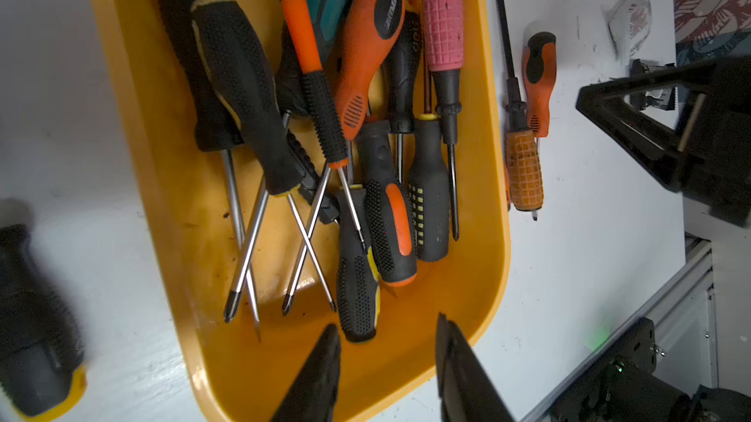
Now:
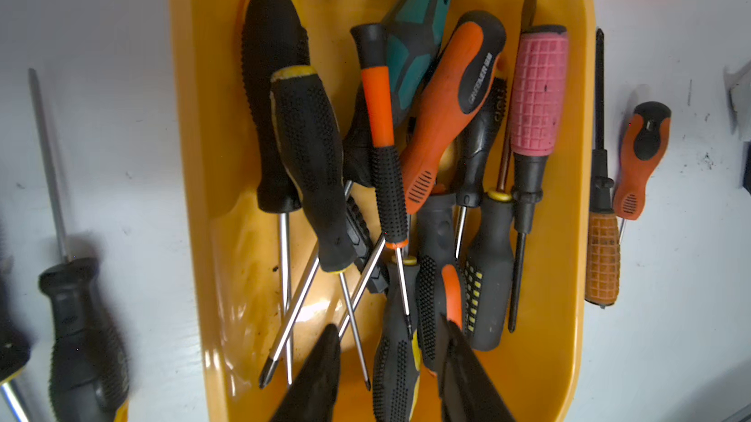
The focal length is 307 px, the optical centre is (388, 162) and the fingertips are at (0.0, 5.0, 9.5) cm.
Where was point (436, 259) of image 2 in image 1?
[380, 180]
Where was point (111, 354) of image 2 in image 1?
[58, 317]
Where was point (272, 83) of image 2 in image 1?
[193, 12]
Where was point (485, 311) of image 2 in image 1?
[430, 223]
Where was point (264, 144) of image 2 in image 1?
[194, 85]
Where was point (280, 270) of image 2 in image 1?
[230, 209]
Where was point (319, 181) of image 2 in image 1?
[254, 103]
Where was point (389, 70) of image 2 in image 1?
[307, 0]
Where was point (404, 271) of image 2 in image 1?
[351, 192]
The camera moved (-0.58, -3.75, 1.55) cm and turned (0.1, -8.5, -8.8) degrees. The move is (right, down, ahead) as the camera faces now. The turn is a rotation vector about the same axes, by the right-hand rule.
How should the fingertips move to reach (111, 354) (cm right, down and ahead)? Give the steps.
Match in image 1: (58, 317)
Lens distortion: small
With the camera's turn undone = (58, 317) rotated by (-0.1, 8.5, 8.8) degrees = (127, 255)
Parallax in y = 255 - 354 = -99 px
Pixels from centre = 255 - 162 = 93 px
Depth = (focal length * move down - pixels from centre * move ahead) / parallax = (307 * (-3.75) - 93 * 1.55) / (-99) = (-1151.25 - 144.15) / (-99) = -1295.4 / (-99) = 13.1 cm
Right of the camera ≈ -11.9 cm
Down from the camera ≈ 7.8 cm
From the fingertips = (right, down, depth) - fingertips = (-11.9, 7.8, 13.1) - (0.0, 5.0, 9.5) = (-11.9, 2.8, 3.6) cm
Between the fingers? no
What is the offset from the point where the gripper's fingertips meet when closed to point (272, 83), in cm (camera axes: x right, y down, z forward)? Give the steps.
Match in image 1: (193, 12)
Lens distortion: small
With the camera's turn undone = (193, 12) rotated by (-0.1, 8.5, 8.8) degrees = (274, 1)
Parallax in y = 1 - 83 = -82 px
Pixels from centre = 1 - 162 = -161 px
Depth = (focal length * move down - pixels from centre * move ahead) / parallax = (307 * (-3.75) - (-161) * 1.55) / (-82) = (-1151.25 - (-249.55)) / (-82) = -901.7 / (-82) = 11.0 cm
Right of the camera ≈ -4.2 cm
Down from the camera ≈ -2.6 cm
From the fingertips = (right, down, depth) - fingertips = (-4.2, -2.6, 11.0) - (0.0, 5.0, 9.5) = (-4.2, -7.6, 1.5) cm
Between the fingers? no
